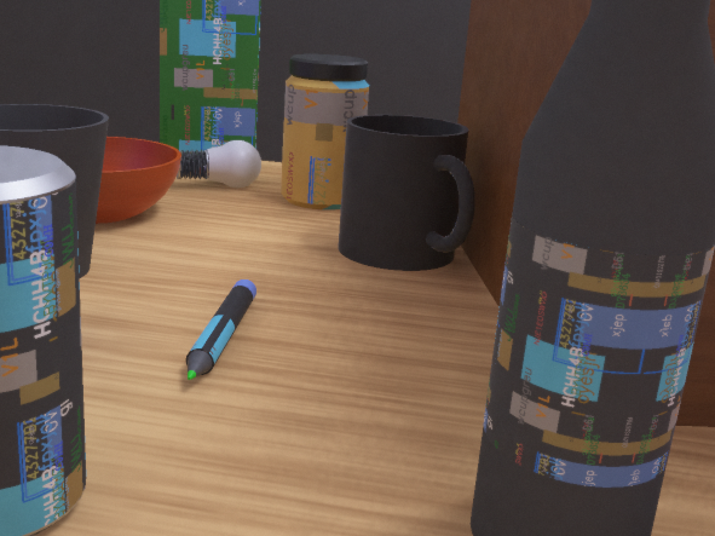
viewer distance to the marker near (220, 329) (centimeters): 42
more remote of the mug near (404, 191) and the bulb near (223, 163): bulb
z offset pixel (488, 74) from pixel (657, 126) (centimeters): 34
